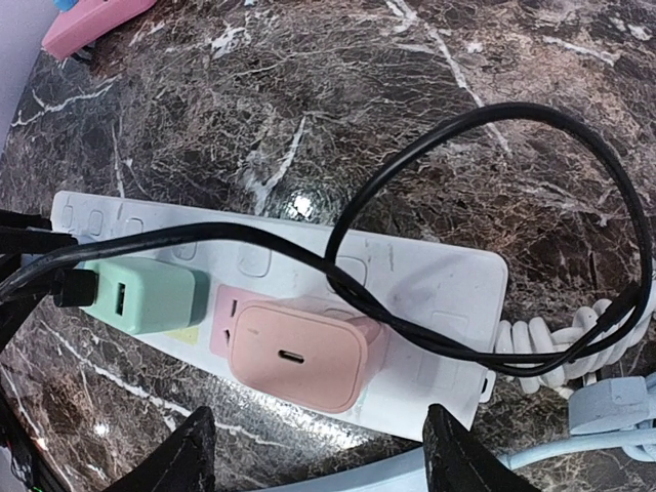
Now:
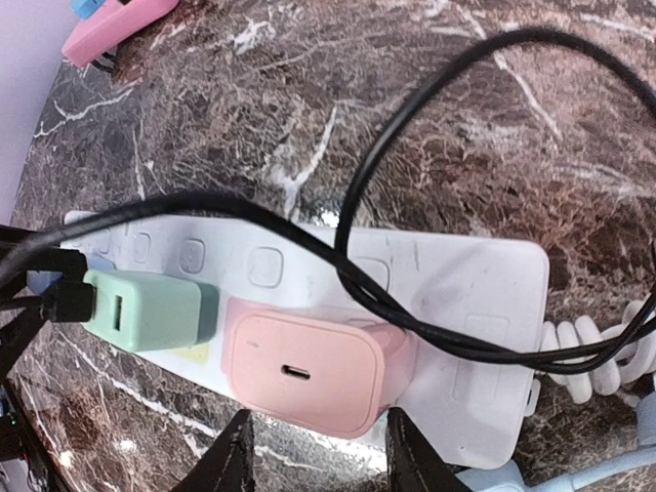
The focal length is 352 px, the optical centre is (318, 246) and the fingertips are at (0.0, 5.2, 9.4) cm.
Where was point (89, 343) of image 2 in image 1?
[71, 332]
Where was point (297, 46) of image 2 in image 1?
[271, 55]
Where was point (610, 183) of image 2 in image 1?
[554, 199]
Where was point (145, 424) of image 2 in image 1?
[126, 408]
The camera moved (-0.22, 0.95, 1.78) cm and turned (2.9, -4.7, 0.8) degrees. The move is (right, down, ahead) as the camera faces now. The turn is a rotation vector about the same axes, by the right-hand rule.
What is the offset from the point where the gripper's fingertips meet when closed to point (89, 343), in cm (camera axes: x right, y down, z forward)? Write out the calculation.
Match in image 1: (71, 332)
Lens distortion: too large to triangulate
Estimated depth ≈ 24.0 cm
Right of the camera ≈ -18.9 cm
Down from the camera ≈ 8.0 cm
Offset = (right, down, depth) - fingertips = (-18.9, 8.0, 24.0) - (0.0, 5.2, 9.4) = (-18.9, 2.8, 14.6) cm
Would closing now pinch that exact spot? no
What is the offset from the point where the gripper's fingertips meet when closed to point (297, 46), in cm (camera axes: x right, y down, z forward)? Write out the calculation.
Match in image 1: (271, 55)
Lens distortion: large, but it has little effect on this depth
With the camera's turn undone = (271, 55) rotated by (-2.9, 4.7, -0.8) degrees = (299, 79)
Parallax in y = 79 - 46 = 33 px
Pixels from centre = 79 - 246 = -167 px
Depth = (focal length × move down - pixels from centre × move ahead) / parallax = (352 × 0.95 - (-167) × 1.78) / 33 = (334.4 - (-297.26)) / 33 = 631.66 / 33 = 19.1 cm
Right of the camera ≈ -1.3 cm
Down from the camera ≈ -12.2 cm
Offset = (right, down, depth) - fingertips = (-1.3, -12.2, 19.1) - (0.0, 5.2, 9.4) = (-1.3, -17.4, 9.7) cm
Would closing now pinch that exact spot? no
